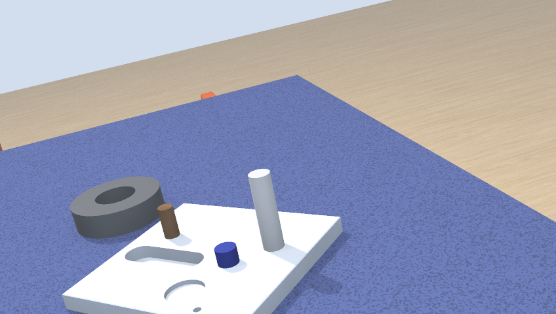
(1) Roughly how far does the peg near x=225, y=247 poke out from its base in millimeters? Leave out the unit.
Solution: 11
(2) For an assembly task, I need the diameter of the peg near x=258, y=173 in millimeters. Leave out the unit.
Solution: 13
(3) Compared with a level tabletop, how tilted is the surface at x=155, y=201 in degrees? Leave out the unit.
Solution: 90
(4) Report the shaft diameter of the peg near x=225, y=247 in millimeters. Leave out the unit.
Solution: 14
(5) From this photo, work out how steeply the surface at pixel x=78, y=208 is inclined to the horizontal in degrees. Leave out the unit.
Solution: 0
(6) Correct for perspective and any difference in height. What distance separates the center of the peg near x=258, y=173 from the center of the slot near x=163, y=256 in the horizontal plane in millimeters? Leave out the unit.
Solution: 73
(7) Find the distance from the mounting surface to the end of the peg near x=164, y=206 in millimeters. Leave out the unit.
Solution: 22
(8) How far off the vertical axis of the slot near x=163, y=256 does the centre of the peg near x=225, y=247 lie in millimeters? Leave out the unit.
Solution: 49
